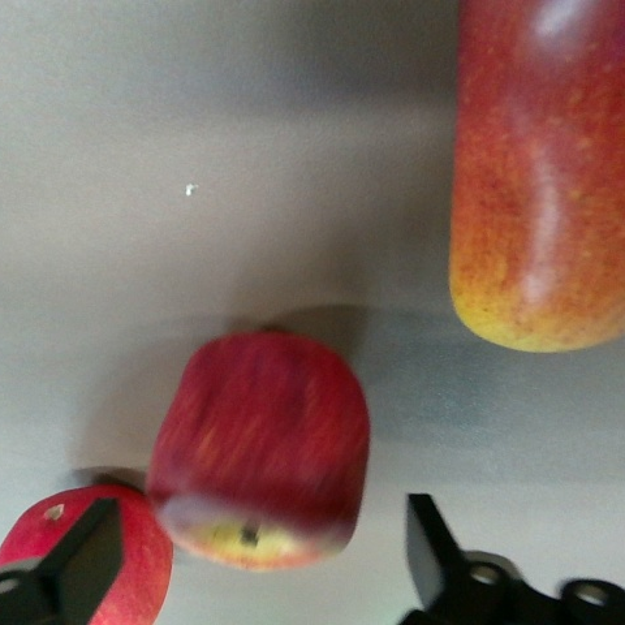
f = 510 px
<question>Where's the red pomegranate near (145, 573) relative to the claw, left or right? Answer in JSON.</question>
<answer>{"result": "left"}</answer>
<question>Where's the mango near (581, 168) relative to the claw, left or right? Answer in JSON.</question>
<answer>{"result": "right"}</answer>
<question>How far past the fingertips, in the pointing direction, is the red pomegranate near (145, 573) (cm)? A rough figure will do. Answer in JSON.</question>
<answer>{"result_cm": 5}</answer>
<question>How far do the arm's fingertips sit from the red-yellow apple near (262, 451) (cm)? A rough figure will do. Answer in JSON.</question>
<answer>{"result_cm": 5}</answer>
